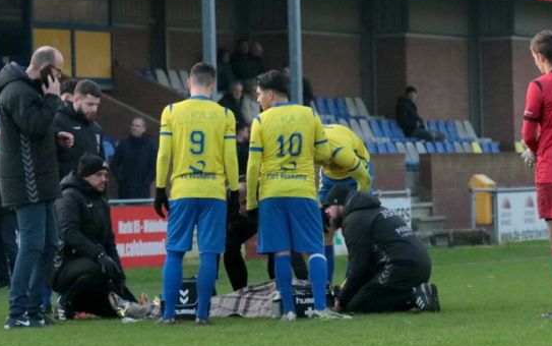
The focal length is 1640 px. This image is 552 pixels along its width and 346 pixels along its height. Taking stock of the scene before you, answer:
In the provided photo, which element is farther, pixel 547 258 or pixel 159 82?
pixel 159 82

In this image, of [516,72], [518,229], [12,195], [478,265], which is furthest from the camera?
[516,72]

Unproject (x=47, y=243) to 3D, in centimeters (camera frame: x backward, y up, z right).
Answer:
(-1281, -55, -179)

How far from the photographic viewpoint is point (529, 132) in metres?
12.4

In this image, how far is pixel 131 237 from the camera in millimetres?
22393

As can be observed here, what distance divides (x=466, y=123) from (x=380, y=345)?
30052 mm

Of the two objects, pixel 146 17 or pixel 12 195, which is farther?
pixel 146 17

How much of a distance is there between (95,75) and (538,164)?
20.4 m

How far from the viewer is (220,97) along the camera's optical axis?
30.7m

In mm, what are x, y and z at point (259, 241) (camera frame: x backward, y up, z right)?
(-12653, -527, -125)

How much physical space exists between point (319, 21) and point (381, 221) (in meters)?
24.3

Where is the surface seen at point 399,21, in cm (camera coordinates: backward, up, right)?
(-3867, 354, 289)

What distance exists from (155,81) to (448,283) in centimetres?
1469

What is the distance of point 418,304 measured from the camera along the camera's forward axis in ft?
43.8

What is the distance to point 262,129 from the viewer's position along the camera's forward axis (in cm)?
1268

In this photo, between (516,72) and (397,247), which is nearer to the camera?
(397,247)

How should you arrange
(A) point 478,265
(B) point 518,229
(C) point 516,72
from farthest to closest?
(C) point 516,72, (B) point 518,229, (A) point 478,265

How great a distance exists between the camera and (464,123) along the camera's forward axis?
4007cm

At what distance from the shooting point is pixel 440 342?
34.5 ft

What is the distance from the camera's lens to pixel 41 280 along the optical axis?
12.7 metres

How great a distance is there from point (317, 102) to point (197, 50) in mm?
3216

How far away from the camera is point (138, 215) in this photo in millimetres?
22435

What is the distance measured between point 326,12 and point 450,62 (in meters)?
4.27
